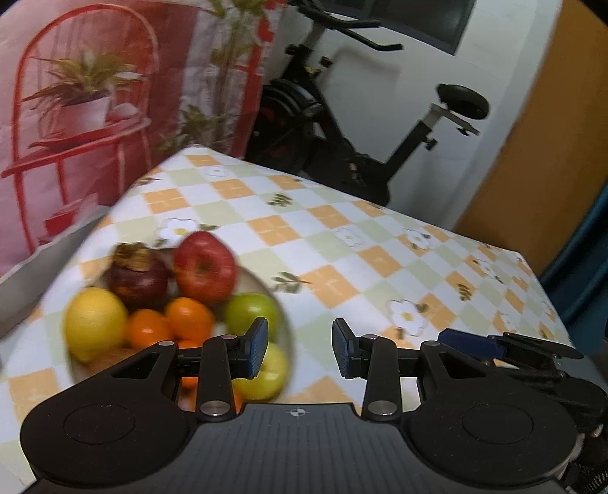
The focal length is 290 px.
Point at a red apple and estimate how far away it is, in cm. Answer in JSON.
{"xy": [205, 268], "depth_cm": 21.8}
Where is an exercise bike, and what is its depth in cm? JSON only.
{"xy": [284, 143], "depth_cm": 114.8}
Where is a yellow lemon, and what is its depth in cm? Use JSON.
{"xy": [95, 316], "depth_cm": 15.4}
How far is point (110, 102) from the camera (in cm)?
51.0
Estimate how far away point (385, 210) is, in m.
0.53
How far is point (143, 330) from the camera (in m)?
0.18
